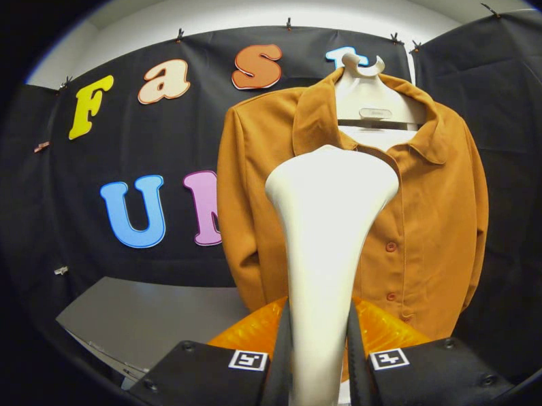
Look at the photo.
Depth of the surface at 271,284 from the viewer in cm? Roughly is fine.
=> About 27 cm.
Depth difference? the surface at 273,64 vs. the surface at 254,198. Measure in cm. Roughly is fine.
=> About 48 cm.
Between the surface at 436,315 and the surface at 405,236, what's the distance in cm? Roughly is fine.
=> About 19 cm.
Please report the distance between the lens and the surface at 436,315. Measure in cm. Roughly is fine.
=> About 25 cm.
closest to cam between the surface at 405,236 and the surface at 160,285?
=> The surface at 405,236.
Estimate the camera's range to the surface at 432,247. Measure in cm. Roughly is fine.
=> About 26 cm.
Say how far the surface at 254,198 is from the surface at 160,285. Measure in cm. Roughly is fine.
=> About 40 cm.
How long would a straight line from the surface at 273,64 to the surface at 432,247 be in cm? Roughly is fine.
=> About 92 cm.
